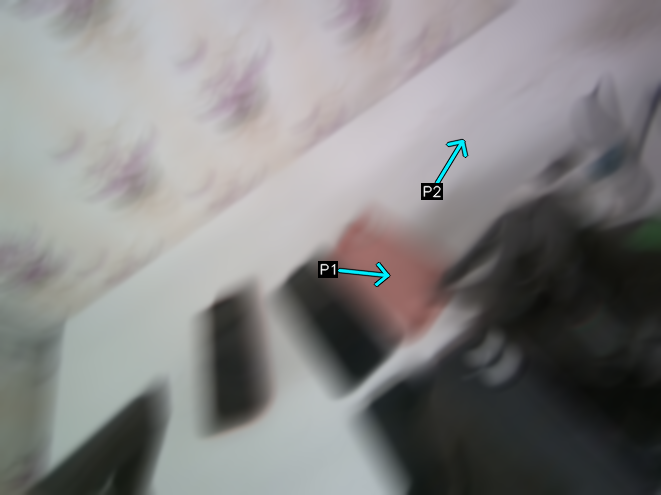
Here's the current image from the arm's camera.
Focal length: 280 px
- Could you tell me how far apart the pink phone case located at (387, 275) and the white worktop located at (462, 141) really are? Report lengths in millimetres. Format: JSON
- {"value_mm": 210}
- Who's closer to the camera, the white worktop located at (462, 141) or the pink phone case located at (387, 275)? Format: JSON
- {"value": "pink phone case"}
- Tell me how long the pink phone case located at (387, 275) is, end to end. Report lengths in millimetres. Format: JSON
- {"value_mm": 141}
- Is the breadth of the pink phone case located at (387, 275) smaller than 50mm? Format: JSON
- {"value": false}
